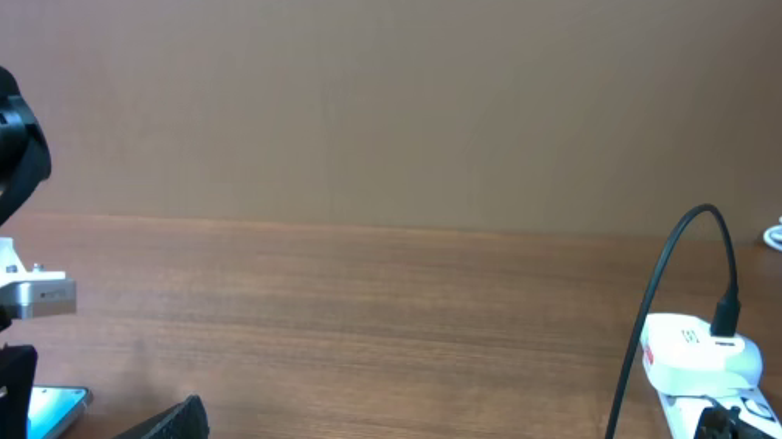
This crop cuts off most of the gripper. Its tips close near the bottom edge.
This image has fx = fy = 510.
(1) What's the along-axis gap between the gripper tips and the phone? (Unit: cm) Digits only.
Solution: 19.2
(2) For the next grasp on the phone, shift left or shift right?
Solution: left
